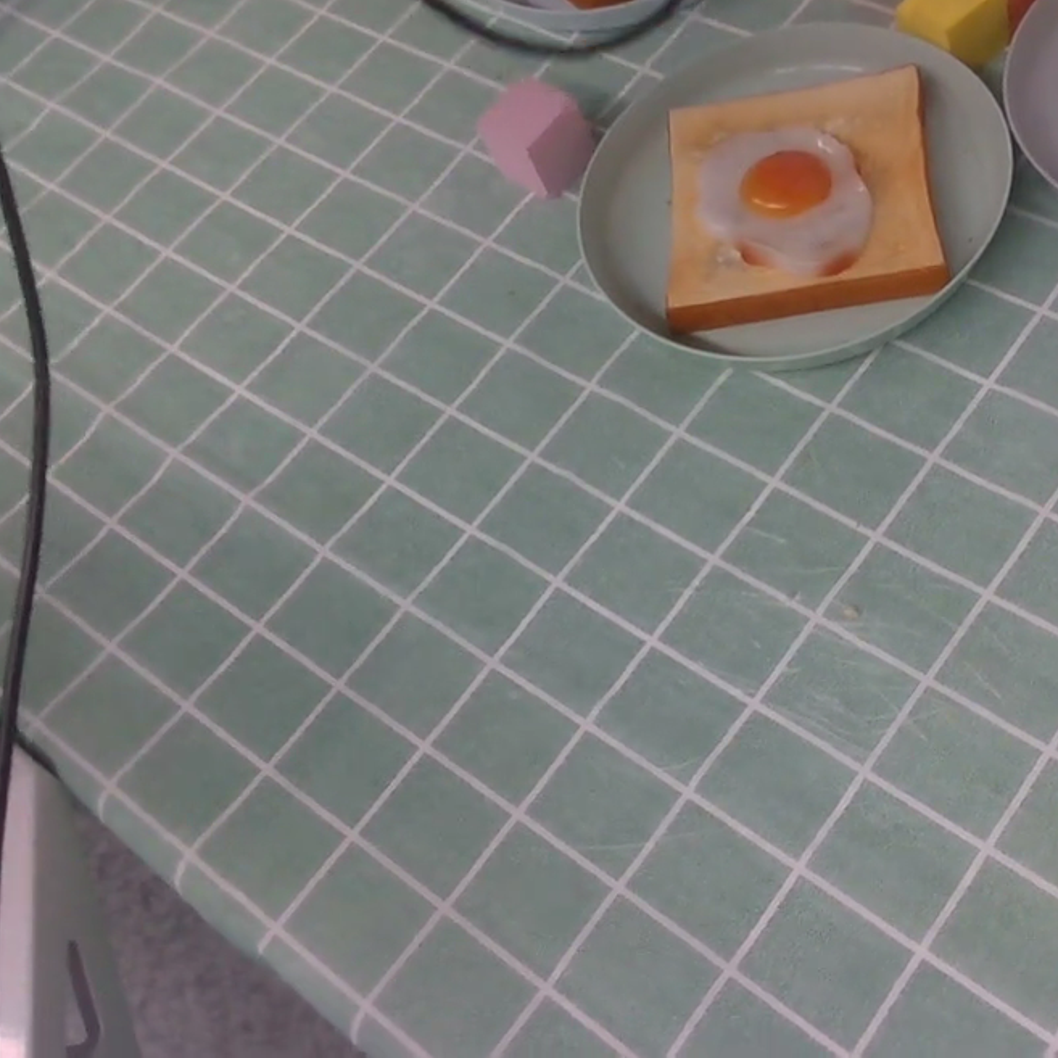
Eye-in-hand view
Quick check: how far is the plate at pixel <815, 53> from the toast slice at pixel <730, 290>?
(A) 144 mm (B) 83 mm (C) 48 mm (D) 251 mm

A

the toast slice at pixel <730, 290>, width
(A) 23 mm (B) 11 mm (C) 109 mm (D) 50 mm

C

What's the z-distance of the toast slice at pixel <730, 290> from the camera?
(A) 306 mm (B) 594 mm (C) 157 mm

B

